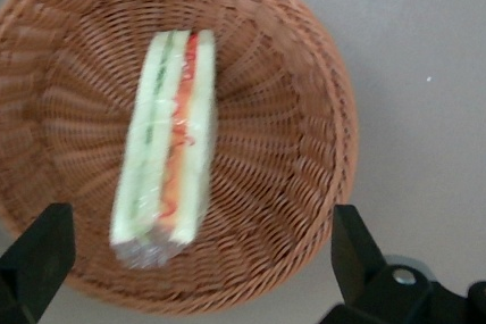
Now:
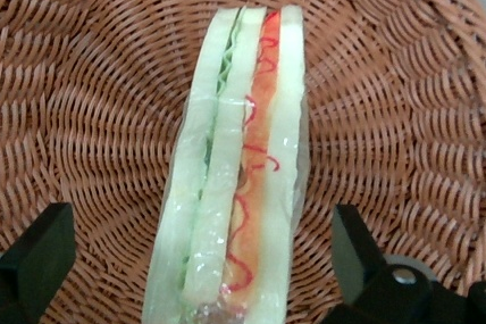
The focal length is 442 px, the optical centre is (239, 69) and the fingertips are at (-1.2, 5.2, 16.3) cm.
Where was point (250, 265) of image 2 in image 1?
[173, 202]
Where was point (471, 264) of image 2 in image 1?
[327, 196]
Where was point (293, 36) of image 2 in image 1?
[206, 53]
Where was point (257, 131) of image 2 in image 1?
[180, 120]
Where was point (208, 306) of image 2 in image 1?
[148, 227]
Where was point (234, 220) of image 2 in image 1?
[164, 177]
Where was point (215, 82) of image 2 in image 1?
[153, 88]
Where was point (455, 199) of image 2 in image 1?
[322, 154]
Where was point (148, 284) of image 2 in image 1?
[113, 217]
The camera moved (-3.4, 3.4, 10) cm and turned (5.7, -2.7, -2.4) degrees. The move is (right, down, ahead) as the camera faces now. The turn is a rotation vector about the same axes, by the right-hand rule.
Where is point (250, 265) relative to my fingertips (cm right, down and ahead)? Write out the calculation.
Match in image 1: (173, 202)
Lens distortion: small
With the camera's turn undone = (173, 202) rotated by (-5.7, 2.7, 2.4) degrees = (186, 248)
Disparity in x = 186 - 250 = -64 px
Pixels from centre = 186 - 239 = -53 px
Depth = (focal length * move right - pixels from centre * move ahead) / disparity = (442 * (-3.4) - (-53) * 10) / (-64) = (-1502.8 - (-530)) / (-64) = -972.8 / (-64) = 15.2 cm
Right of the camera = (x - centre x) * depth / focal length = (250 - 239) * 15.2 / 442 = 0.4 cm
Down from the camera = (y - centre y) * depth / focal length = (265 - 69) * 15.2 / 442 = 6.7 cm
From the fingertips = (right, down, depth) - fingertips = (0.4, 6.7, 15.2) - (-1.2, 5.2, 16.3) = (1.6, 1.5, -1.1) cm
Between the fingers? maybe
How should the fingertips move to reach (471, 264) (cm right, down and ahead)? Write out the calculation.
Match in image 1: (327, 196)
Lens distortion: small
With the camera's turn undone = (327, 196) rotated by (-5.7, 2.7, 2.4) degrees = (346, 251)
Disparity in x = 346 - 471 = -125 px
Pixels from centre = 346 - 239 = 107 px
Depth = (focal length * move right - pixels from centre * move ahead) / disparity = (442 * (-3.4) - 107 * 10) / (-125) = (-1502.8 - 1070) / (-125) = -2572.8 / (-125) = 20.6 cm
Right of the camera = (x - centre x) * depth / focal length = (471 - 239) * 20.6 / 442 = 10.8 cm
Down from the camera = (y - centre y) * depth / focal length = (264 - 69) * 20.6 / 442 = 9.1 cm
From the fingertips = (right, down, depth) - fingertips = (10.8, 9.1, 20.6) - (-1.2, 5.2, 16.3) = (12.0, 3.9, 4.3) cm
Between the fingers? no
